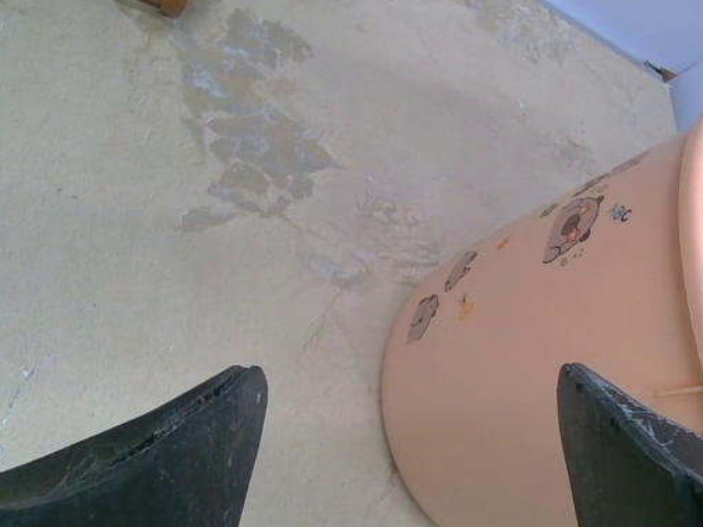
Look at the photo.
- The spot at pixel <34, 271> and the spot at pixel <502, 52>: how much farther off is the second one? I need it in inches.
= 9.9
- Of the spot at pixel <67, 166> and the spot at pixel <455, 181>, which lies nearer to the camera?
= spot at pixel <67, 166>
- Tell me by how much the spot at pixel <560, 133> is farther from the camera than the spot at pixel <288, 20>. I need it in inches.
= 5.3
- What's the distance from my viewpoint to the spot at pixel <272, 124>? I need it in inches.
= 15.8
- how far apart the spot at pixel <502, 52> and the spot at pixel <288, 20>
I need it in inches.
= 8.9
